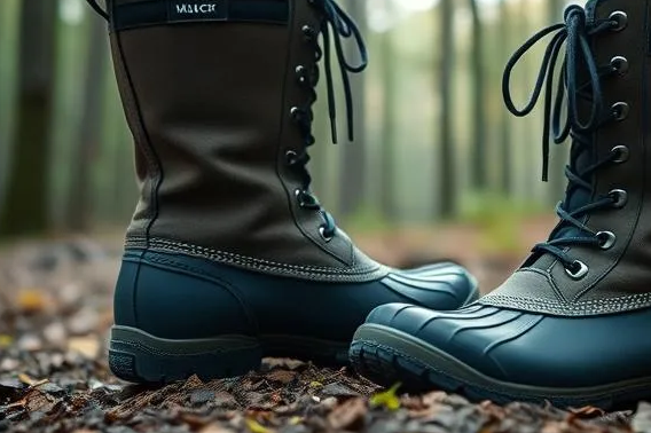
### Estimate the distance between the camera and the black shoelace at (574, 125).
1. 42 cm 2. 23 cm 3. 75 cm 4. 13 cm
3

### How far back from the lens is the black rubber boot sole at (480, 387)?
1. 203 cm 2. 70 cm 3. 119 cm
2

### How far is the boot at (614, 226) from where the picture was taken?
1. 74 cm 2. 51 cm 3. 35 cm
1

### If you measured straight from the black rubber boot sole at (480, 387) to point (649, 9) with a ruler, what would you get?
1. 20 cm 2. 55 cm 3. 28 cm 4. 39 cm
3

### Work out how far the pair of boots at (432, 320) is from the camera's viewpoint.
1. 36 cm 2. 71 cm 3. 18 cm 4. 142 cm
2

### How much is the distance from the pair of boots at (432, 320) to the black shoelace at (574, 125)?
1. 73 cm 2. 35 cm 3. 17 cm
3

